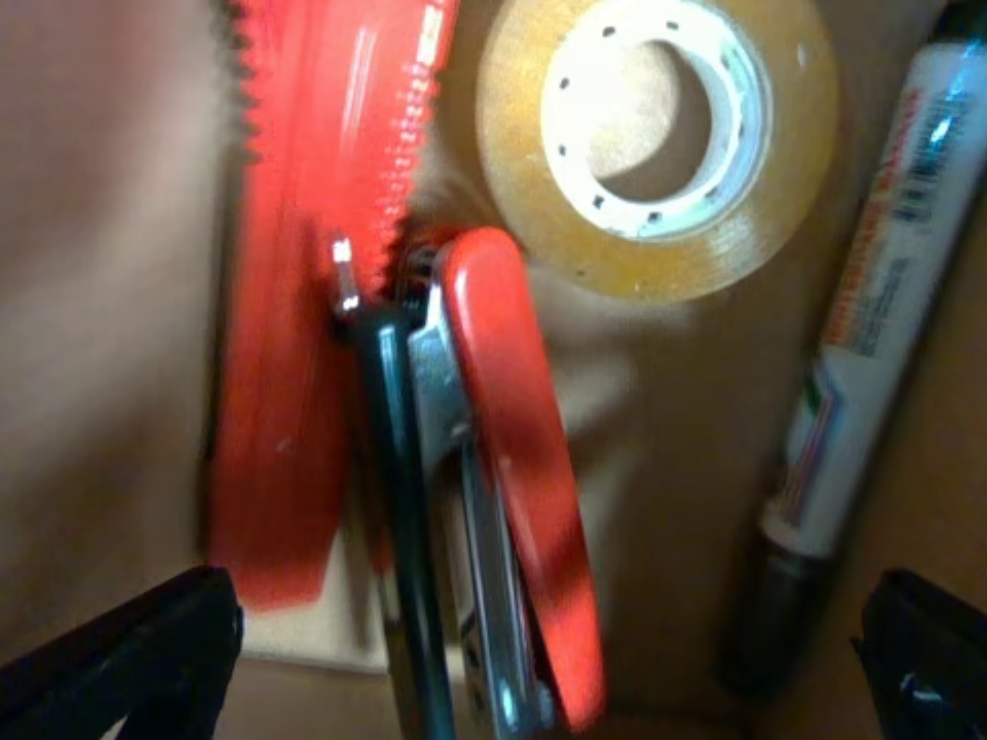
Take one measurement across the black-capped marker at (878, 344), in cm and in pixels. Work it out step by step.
Actual size: about 1.5 cm
Opposite edges: (826, 324), (910, 357)
Size in pixels = sqrt((910 - 826)^2 + (357 - 324)^2) = 90 px
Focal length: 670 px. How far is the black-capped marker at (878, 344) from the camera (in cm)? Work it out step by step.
Distance = focal length * actual size / size in pixels = 670 * 1.5 / 90 = 11.2 cm
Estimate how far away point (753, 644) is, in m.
0.144
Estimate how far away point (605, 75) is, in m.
0.109
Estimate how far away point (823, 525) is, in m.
0.130
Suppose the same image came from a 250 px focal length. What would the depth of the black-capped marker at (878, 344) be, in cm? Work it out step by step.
Distance = focal length * actual size / size in pixels = 250 * 1.5 / 90 = 4.2 cm
